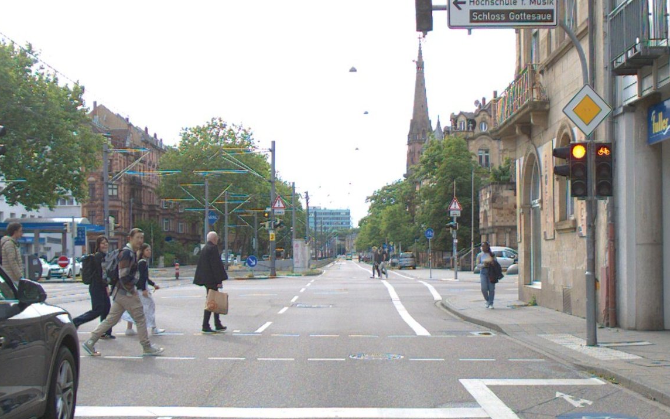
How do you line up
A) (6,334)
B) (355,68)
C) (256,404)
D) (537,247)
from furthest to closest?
(355,68)
(537,247)
(256,404)
(6,334)

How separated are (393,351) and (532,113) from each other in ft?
34.3

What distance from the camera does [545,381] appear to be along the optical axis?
1058 centimetres

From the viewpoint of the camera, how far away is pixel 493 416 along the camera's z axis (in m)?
8.43

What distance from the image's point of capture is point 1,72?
72661 mm

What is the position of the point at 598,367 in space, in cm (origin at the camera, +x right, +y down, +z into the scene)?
(327, 186, 1156)

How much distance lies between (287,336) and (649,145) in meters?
7.26

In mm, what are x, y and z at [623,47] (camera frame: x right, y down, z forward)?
(4720, -2522, 15419)

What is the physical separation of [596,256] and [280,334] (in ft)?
20.7

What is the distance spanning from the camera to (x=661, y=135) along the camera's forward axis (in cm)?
1625

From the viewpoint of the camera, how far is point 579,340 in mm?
15441

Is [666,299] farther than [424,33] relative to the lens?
Yes

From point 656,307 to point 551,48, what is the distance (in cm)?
780

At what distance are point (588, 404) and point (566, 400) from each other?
0.32 meters

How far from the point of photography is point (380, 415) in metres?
8.53

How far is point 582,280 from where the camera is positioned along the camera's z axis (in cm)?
1946

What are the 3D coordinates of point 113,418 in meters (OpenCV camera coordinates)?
(-1.94, 1.75, 8.30)

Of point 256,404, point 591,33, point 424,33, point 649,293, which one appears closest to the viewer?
point 256,404

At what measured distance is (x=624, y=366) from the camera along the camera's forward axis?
11.2 meters

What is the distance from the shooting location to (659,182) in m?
16.8

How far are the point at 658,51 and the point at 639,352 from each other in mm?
4566

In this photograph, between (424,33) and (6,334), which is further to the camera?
(424,33)

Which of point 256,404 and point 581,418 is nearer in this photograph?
point 581,418
